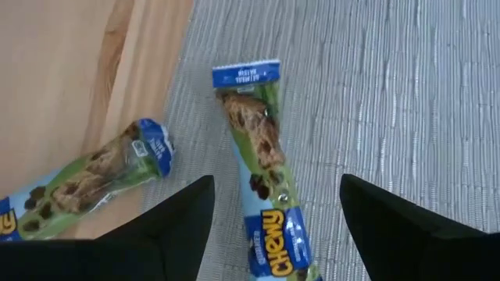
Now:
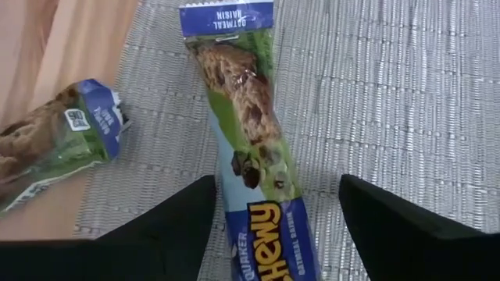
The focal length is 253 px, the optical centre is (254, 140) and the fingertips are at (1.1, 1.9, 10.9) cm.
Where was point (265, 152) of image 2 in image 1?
[273, 174]
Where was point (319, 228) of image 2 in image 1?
[312, 229]
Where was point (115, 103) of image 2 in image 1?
[165, 136]
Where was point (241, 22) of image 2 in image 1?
[256, 77]
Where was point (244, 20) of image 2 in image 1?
[258, 76]
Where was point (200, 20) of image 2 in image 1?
[226, 77]
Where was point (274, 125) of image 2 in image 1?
[280, 155]
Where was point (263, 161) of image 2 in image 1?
[272, 181]
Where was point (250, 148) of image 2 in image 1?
[262, 172]
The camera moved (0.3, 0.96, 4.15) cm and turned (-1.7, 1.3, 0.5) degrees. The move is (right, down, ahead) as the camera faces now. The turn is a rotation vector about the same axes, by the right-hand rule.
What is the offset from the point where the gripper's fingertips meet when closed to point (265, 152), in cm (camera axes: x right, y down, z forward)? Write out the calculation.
In image 1: (273, 174)
Lens distortion: small, but the point shifts too little to triangulate reliably
Depth by eye ~ 9.7 cm
Right of the camera = (x - centre x) * depth / focal length = (265 - 254) * 9.7 / 253 = 0.4 cm
Down from the camera = (y - centre y) * depth / focal length = (152 - 140) * 9.7 / 253 = 0.5 cm
From the fingertips = (right, down, depth) - fingertips = (0.4, 0.5, 9.7) - (1.1, 1.9, 10.9) = (-0.7, -1.4, -1.2) cm
Between the fingers? maybe
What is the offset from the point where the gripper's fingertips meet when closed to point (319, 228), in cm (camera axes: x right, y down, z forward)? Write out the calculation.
In image 1: (312, 229)
Lens distortion: small
With the camera's turn undone = (312, 229) rotated by (1.7, -1.3, -0.5) degrees = (306, 220)
Parallax in x = 306 - 319 = -13 px
Pixels from centre = 306 - 254 = 52 px
Depth = (focal length * move right - pixels from centre * move ahead) / parallax = (253 * 0.3 - 52 * 4.15) / (-13) = (75.9 - 215.8) / (-13) = -139.9 / (-13) = 10.8 cm
Right of the camera = (x - centre x) * depth / focal length = (319 - 254) * 10.8 / 253 = 2.8 cm
Down from the camera = (y - centre y) * depth / focal length = (228 - 140) * 10.8 / 253 = 3.8 cm
From the fingertips = (right, down, depth) - fingertips = (2.8, 3.8, 10.8) - (1.1, 1.9, 10.9) = (1.7, 1.9, -0.1) cm
Between the fingers? maybe
